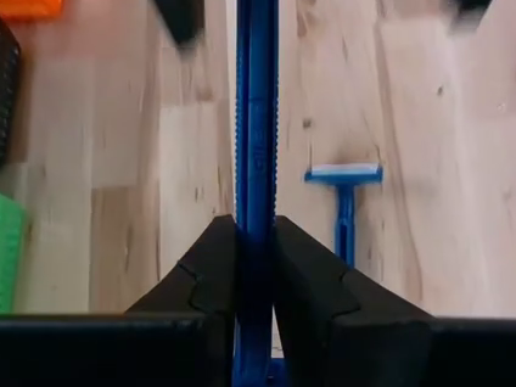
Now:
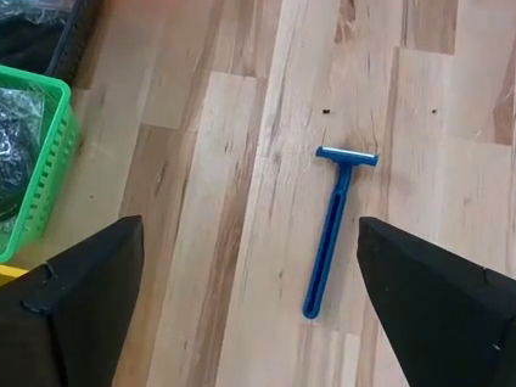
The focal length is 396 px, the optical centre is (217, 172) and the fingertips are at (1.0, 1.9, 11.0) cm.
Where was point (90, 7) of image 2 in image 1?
[4, 67]
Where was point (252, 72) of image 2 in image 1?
[208, 95]
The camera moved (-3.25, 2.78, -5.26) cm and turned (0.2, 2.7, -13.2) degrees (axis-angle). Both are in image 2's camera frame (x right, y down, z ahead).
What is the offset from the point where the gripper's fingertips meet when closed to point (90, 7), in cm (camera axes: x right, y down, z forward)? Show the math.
In image 1: (4, 67)
Lens distortion: small
Without the rotation = (4, 67) rotated by (-0.2, -2.7, 13.2) degrees = (10, 17)
Parallax in x = 10 - 90 = -80 px
Pixels from centre = 10 - 217 = -207 px
Depth = (focal length * move right - pixels from centre * move ahead) / parallax = (396 * (-3.25) - (-207) * (-5.26)) / (-80) = (-1287 - 1088.82) / (-80) = -2375.82 / (-80) = 29.7 cm
Right of the camera = (x - centre x) * depth / focal length = (90 - 217) * 29.7 / 396 = -9.5 cm
Down from the camera = (y - centre y) * depth / focal length = (7 - 172) * 29.7 / 396 = -12.4 cm
From the fingertips = (right, down, depth) - fingertips = (-9.5, -12.4, 29.7) - (1.0, 1.9, 11.0) = (-10.5, -14.3, 18.7) cm
Between the fingers? no
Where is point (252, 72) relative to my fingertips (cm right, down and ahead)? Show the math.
In image 1: (208, 95)
Lens distortion: small
Without the rotation = (208, 95) rotated by (-0.2, -2.7, 13.2) degrees = (207, 94)
Parallax in x = 207 - 252 = -45 px
Pixels from centre = 207 - 217 = -10 px
Depth = (focal length * move right - pixels from centre * move ahead) / parallax = (396 * (-3.25) - (-10) * (-5.26)) / (-45) = (-1287 - 52.6) / (-45) = -1339.6 / (-45) = 29.8 cm
Right of the camera = (x - centre x) * depth / focal length = (252 - 217) * 29.8 / 396 = 2.6 cm
Down from the camera = (y - centre y) * depth / focal length = (72 - 172) * 29.8 / 396 = -7.5 cm
From the fingertips = (right, down, depth) - fingertips = (2.6, -7.5, 29.8) - (1.0, 1.9, 11.0) = (1.6, -9.4, 18.8) cm
Between the fingers? no
